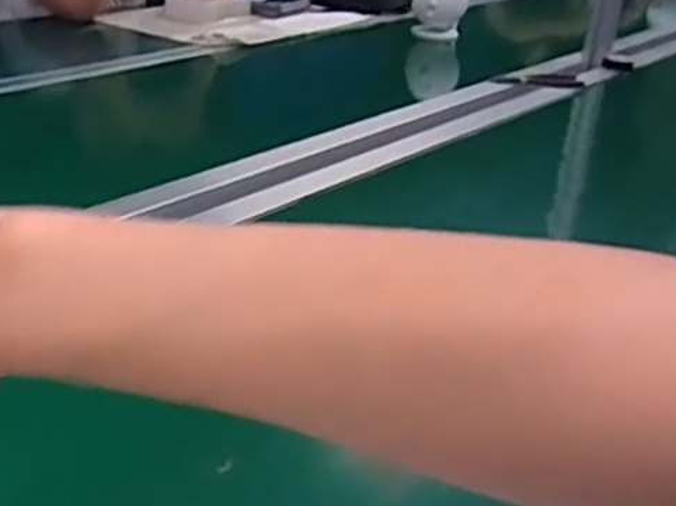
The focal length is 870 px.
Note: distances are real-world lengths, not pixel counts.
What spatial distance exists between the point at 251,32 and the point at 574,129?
66.0 centimetres

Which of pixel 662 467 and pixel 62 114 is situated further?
pixel 62 114

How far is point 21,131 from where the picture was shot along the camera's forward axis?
6.735 ft

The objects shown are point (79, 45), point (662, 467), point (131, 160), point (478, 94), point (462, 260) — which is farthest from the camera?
point (131, 160)

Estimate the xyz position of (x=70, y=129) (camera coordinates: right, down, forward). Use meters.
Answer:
(-0.613, -0.283, 1.984)

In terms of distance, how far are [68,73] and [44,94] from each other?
1.323ft

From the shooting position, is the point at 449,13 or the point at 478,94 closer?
the point at 478,94

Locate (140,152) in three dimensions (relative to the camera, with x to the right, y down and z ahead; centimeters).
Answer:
(-41.3, -21.2, 181.8)

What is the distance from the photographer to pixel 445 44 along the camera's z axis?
1.842 metres

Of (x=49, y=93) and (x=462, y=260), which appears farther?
(x=49, y=93)

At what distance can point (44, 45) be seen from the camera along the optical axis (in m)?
1.663

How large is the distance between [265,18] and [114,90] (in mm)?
343

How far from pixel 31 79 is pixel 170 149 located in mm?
319

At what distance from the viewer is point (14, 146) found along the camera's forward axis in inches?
81.92

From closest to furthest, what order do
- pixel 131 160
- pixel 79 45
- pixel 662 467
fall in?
1. pixel 662 467
2. pixel 79 45
3. pixel 131 160

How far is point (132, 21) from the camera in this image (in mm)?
1847

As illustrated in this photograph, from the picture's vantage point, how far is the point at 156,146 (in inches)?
70.92

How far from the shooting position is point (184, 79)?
1.841 m

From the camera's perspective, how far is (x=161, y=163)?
5.964ft

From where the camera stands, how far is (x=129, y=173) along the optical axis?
6.125ft

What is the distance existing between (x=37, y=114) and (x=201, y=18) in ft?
1.610

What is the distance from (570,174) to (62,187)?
1.156m

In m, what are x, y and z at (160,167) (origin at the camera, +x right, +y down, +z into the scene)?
(-0.372, -0.180, 1.822)
